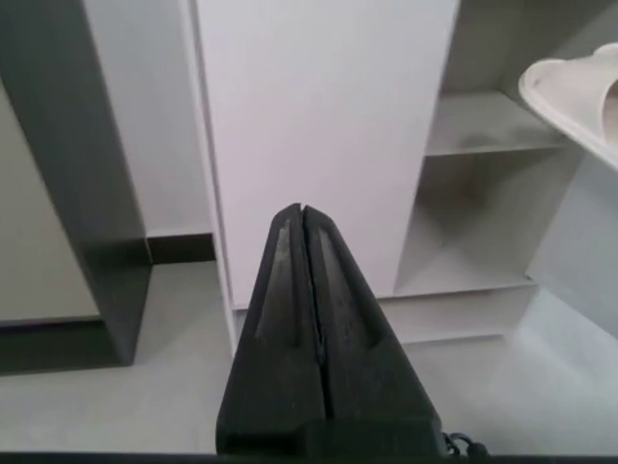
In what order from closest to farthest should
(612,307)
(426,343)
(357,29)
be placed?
(357,29)
(612,307)
(426,343)

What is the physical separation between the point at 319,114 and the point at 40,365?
64.7 centimetres

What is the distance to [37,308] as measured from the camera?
1.959 feet

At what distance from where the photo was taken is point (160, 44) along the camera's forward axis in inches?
26.17

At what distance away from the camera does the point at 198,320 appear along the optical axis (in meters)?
0.81

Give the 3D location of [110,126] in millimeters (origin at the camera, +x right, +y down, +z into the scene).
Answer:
(-344, -181, 695)

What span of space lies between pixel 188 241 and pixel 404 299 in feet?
1.54

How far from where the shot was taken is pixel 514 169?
745 mm

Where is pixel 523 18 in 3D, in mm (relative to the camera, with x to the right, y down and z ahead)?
(331, -331, 689)

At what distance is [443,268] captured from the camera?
29.07 inches

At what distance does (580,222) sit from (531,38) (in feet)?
0.96

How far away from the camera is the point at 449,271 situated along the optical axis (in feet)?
2.41

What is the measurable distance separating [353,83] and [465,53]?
0.37 metres

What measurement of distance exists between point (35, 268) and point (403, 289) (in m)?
0.56

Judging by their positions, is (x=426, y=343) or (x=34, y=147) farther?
(x=426, y=343)

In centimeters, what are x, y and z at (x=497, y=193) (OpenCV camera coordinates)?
(34.0, -6.9, 80.2)

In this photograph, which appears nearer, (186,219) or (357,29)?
(357,29)

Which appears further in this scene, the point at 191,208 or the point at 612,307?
the point at 191,208

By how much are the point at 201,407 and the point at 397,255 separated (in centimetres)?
40.6

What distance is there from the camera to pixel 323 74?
44.6 centimetres

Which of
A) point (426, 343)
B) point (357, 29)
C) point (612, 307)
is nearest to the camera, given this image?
point (357, 29)

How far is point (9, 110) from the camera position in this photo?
1.349 ft

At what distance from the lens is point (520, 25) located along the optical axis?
69.7cm
